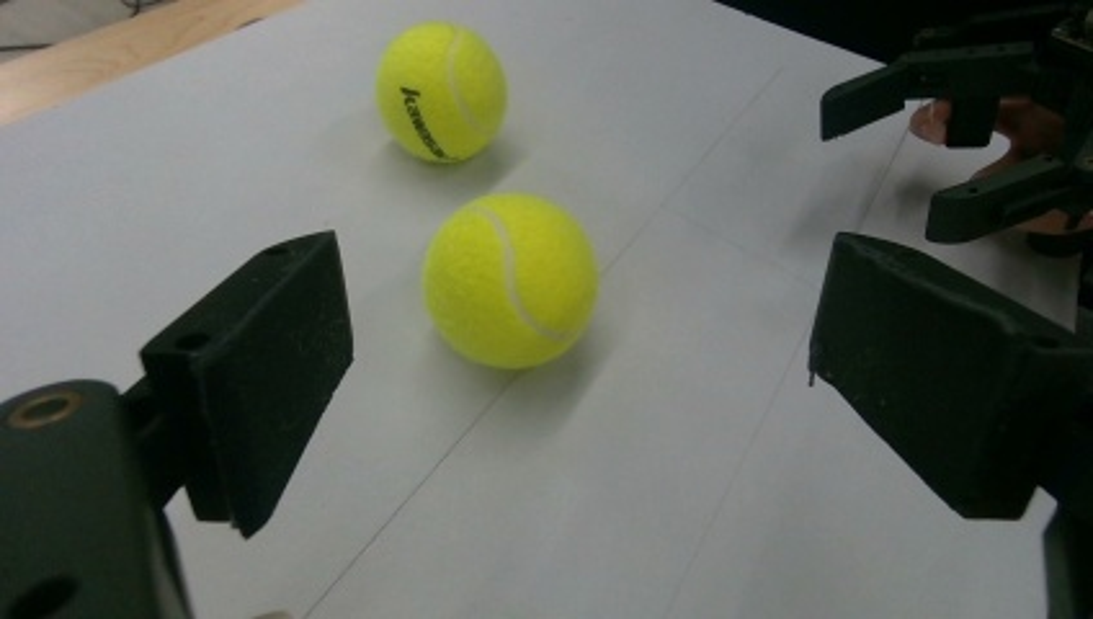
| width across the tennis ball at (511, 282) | 2.4 in |
